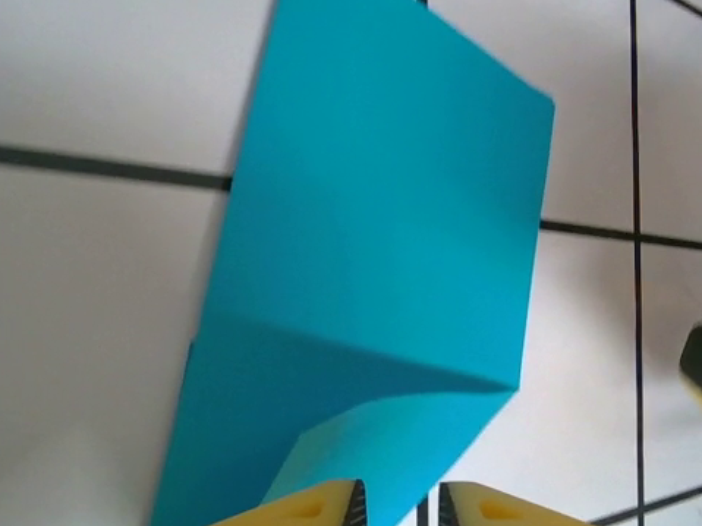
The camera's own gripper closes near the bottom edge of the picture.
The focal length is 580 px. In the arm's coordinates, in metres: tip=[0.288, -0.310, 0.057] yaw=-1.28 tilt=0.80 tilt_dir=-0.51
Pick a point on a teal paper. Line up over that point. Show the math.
Teal paper: at (356, 350)
Going straight down, the gripper lands at: (278, 456)
Offset right in the picture ~ 0.020 m
Offset up in the picture ~ 0.024 m
Picture right, in the arm's axes = (cos(yaw), sin(yaw)) = (cos(-1.28), sin(-1.28)) = (0.287, -0.958)
Picture up, in the arm's axes = (-sin(yaw), cos(yaw)) = (0.958, 0.287)
Move = offset right * picture right + offset up * picture up = 0.020 * (0.287, -0.958) + 0.024 * (0.958, 0.287) = (0.029, -0.012) m
Target = tip + move = (0.288, -0.310) + (0.029, -0.012) = (0.317, -0.322) m
Length of the move = sqrt(0.029**2 + (-0.012)**2) = 0.031 m
Lined up before moving (within 0.02 m)? 0.031 >= 0.02, so no
